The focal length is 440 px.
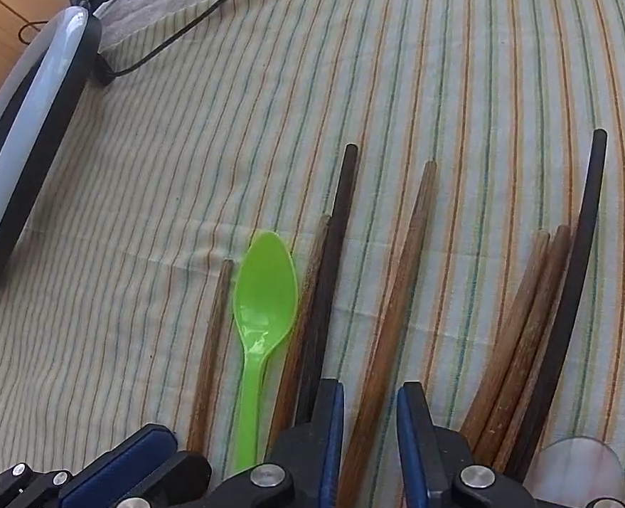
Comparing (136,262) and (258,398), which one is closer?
(258,398)

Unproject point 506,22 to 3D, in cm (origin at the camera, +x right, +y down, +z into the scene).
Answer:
(7.6, -9.6, 14.7)

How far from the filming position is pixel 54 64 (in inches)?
8.79

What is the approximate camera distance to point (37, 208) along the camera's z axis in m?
0.256

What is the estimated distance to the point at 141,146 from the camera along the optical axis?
0.728 ft

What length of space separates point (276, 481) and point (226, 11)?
0.245m

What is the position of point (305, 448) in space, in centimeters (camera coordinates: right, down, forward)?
(-0.2, 4.3, 9.1)

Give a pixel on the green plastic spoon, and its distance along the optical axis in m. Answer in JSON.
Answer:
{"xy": [264, 302], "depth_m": 0.147}

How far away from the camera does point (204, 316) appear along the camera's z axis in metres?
0.165

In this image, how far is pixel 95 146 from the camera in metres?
0.248

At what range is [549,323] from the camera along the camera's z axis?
0.356ft

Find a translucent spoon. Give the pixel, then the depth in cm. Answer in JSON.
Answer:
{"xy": [580, 462], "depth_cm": 9.3}

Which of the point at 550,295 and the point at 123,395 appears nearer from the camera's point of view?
the point at 550,295

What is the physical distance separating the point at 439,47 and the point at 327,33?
0.057m

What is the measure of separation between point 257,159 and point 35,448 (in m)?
0.200

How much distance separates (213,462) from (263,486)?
0.081 meters

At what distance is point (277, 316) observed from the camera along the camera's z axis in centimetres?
14.5

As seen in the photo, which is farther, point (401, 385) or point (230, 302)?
point (230, 302)

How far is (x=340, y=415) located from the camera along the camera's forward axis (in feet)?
0.345
